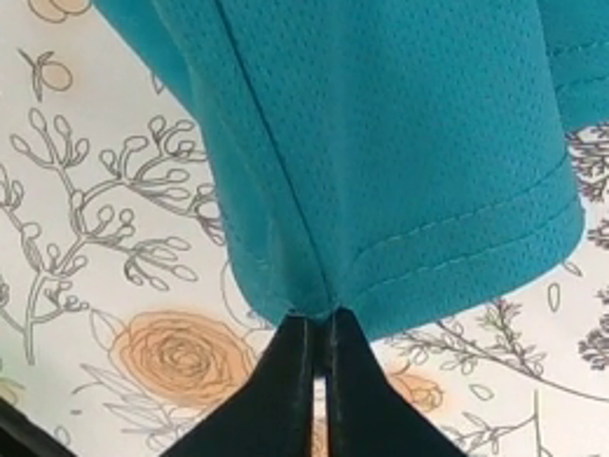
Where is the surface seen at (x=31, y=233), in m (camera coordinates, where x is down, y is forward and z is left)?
(0.001, 0.220, 0.065)

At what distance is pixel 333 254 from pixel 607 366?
0.350ft

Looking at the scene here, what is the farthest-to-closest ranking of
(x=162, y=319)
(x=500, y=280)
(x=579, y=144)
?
(x=162, y=319) → (x=579, y=144) → (x=500, y=280)

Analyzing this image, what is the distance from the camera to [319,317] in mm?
140

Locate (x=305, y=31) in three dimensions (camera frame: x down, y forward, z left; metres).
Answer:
(-0.026, 0.123, 0.000)

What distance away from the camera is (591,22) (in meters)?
0.14

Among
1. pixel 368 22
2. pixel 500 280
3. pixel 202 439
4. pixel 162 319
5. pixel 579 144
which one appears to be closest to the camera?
pixel 202 439

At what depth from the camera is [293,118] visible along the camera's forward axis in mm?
129

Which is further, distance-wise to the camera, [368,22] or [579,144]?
[579,144]

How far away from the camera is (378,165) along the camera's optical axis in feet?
0.45

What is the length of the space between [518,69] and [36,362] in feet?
0.57

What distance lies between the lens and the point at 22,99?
0.632ft

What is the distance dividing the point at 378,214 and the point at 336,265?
0.034 feet

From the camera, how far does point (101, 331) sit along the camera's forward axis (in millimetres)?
241

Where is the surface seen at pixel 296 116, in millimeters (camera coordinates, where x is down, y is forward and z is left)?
(-16, 129, 1)

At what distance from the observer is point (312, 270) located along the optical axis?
0.459ft

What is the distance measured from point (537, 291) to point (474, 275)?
62mm

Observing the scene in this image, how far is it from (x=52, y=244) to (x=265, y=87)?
0.11 meters

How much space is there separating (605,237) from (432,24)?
0.08 meters

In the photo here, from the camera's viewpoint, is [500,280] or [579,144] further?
[579,144]

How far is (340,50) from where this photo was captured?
0.415 feet

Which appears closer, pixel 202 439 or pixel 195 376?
pixel 202 439

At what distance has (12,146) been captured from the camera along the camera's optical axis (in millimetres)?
202
